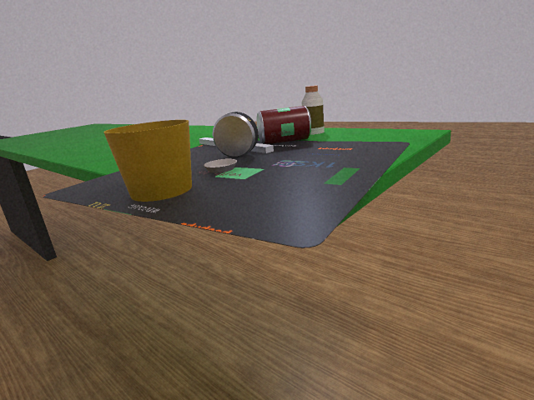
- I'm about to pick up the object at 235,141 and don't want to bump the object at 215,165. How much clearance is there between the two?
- About 5.2 centimeters
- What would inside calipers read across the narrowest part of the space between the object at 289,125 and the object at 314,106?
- About 3.0 centimeters
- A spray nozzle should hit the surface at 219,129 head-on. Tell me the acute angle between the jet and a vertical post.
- About 89°
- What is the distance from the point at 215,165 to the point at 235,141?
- About 7.4 centimeters
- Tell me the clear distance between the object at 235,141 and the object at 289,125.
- About 5.5 centimeters
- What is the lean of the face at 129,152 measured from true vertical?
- About 7°
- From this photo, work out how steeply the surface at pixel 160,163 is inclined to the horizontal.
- About 82°
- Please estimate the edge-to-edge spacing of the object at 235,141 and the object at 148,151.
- About 13.6 centimeters
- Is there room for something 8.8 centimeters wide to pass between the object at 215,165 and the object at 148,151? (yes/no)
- No
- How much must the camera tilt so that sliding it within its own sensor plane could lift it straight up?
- About 20°
